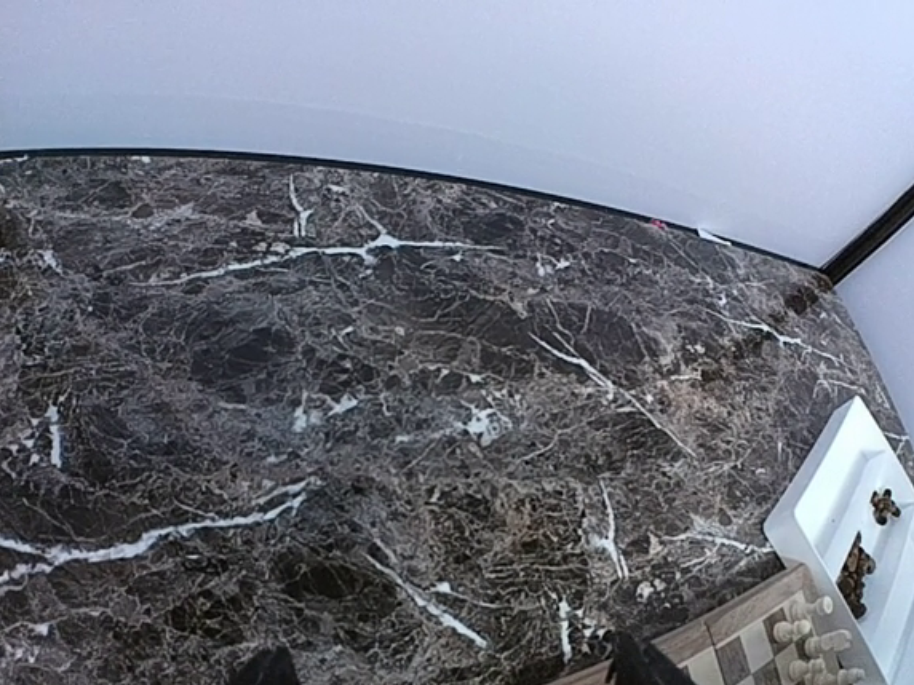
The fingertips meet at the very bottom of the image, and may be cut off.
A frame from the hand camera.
How much more forward travel do the fingers need to be level with the pawn at pixel (785, 631)? Give it in centimetres. Roughly is fine. Approx. 16 centimeters.
Where is the pawn at pixel (785, 631) left-right relative to the gripper fingers, and how far? Give it in centimetres. Roughly is fine. Right 25 centimeters.
